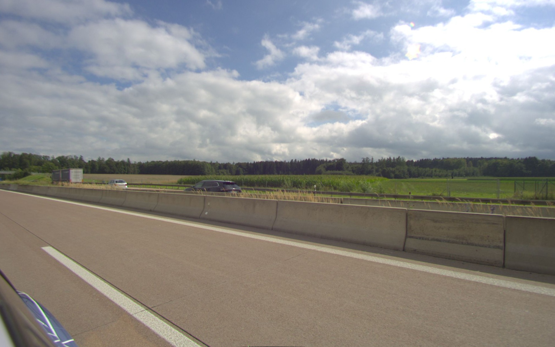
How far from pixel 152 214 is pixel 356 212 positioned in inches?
342

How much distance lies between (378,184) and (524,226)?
30858 millimetres

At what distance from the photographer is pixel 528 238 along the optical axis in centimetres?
462

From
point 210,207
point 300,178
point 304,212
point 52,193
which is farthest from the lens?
point 300,178

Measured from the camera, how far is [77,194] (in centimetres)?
2063

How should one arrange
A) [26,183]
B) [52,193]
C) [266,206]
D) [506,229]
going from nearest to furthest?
[506,229] → [266,206] → [52,193] → [26,183]

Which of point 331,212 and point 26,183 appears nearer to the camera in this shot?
point 331,212

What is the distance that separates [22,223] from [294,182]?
43.6 m

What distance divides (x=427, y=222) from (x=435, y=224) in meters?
0.14

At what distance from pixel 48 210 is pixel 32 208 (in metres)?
2.02

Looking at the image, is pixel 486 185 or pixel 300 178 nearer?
pixel 486 185

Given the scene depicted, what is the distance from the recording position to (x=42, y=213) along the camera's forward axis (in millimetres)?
12535

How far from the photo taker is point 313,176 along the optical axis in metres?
54.8

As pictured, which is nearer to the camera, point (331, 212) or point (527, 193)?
point (331, 212)

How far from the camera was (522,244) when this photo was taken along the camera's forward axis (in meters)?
4.63

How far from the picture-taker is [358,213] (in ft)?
21.3

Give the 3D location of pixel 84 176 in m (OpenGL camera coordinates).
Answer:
(-42.63, -0.92, -65.21)

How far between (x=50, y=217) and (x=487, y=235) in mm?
13881

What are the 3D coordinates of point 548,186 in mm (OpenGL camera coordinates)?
(24269, -1159, -25443)

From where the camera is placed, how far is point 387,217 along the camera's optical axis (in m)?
6.06

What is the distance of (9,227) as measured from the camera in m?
9.01

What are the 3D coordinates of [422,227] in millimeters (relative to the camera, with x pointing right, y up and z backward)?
(2915, -1038, -5627)

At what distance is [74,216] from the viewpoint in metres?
11.4
